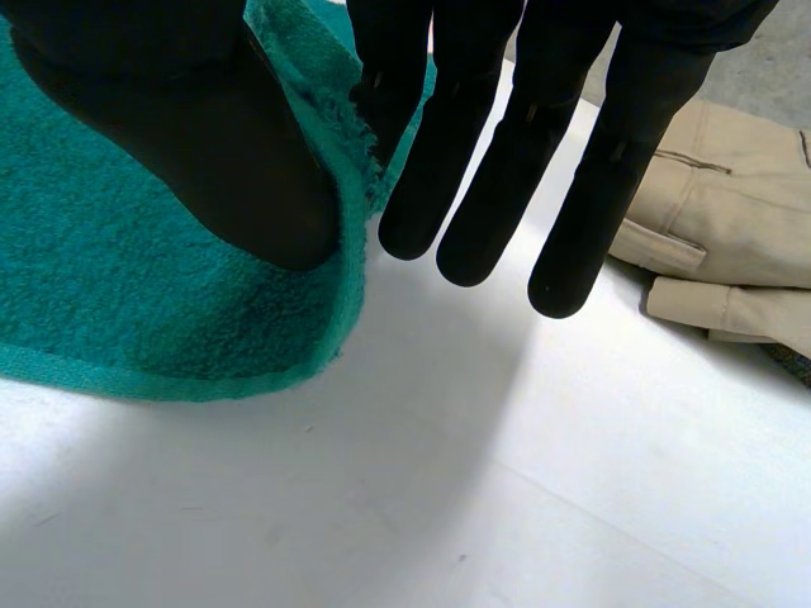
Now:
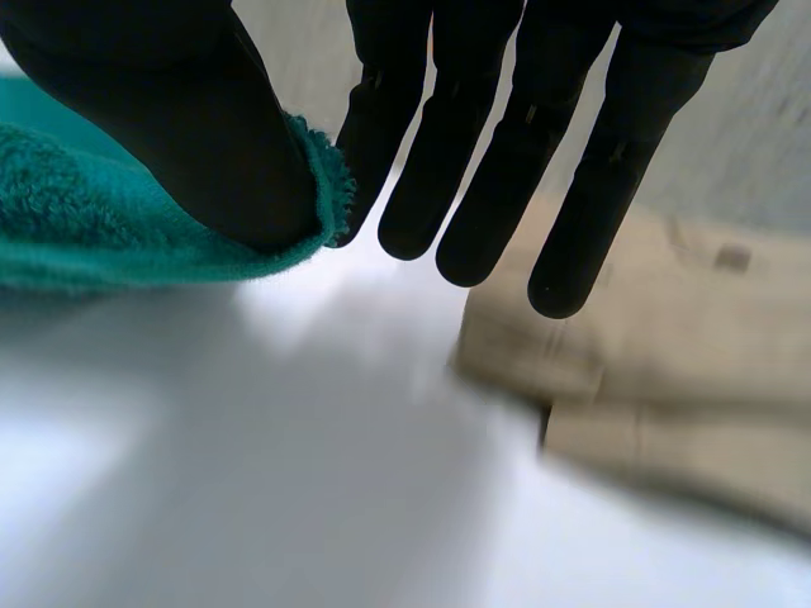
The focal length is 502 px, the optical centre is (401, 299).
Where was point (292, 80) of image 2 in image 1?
out of view
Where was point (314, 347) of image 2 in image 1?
hidden
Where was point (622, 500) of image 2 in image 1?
[702, 358]
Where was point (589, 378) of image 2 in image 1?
[693, 256]
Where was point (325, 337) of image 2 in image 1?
hidden
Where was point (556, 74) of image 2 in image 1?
on the gripper
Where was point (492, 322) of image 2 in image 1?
hidden
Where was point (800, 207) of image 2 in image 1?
out of view
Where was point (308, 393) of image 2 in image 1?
hidden
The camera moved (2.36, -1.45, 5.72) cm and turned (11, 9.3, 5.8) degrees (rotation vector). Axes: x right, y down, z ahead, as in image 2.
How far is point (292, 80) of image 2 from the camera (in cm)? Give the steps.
In image 1: out of view, so can't triangulate
Depth ≈ 54.6 cm
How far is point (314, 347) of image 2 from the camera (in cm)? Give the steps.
In image 1: hidden, so can't triangulate
Depth ≈ 19.6 cm
